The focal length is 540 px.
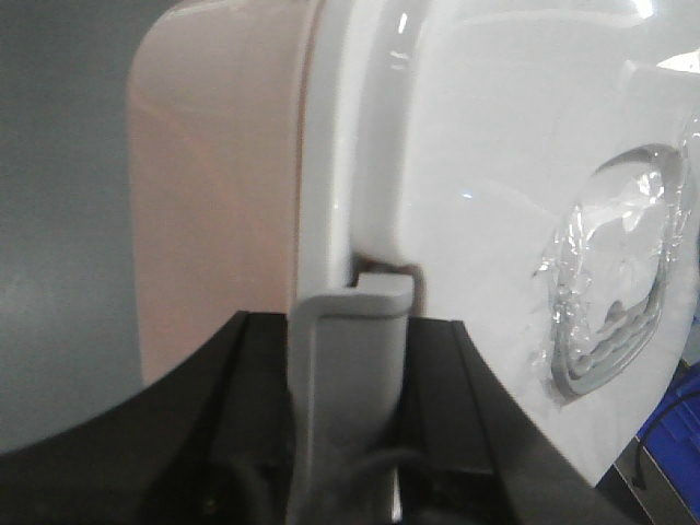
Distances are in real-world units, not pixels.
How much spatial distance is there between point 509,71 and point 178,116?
0.075 metres

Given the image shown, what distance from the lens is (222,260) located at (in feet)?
0.419

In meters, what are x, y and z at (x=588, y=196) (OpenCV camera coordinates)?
(0.080, -0.014, 0.173)

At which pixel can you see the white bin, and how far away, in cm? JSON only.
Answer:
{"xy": [209, 197], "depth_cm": 12.6}

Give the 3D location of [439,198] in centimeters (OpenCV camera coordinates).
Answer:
(2.2, -0.9, 11.7)

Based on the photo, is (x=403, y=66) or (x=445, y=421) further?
(x=403, y=66)

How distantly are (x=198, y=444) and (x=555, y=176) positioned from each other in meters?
0.121

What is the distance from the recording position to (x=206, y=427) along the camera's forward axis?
0.075 metres

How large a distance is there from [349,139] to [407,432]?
0.174ft

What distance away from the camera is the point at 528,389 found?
0.607 feet

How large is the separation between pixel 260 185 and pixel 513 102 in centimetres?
6.0

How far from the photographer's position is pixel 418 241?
113 mm

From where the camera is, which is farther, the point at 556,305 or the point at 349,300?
the point at 556,305

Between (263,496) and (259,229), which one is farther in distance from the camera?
(259,229)

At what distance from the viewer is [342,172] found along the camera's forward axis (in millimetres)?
104

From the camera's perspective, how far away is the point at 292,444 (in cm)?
9.1

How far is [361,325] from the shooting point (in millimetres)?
93

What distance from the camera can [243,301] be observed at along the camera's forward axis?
0.415 ft
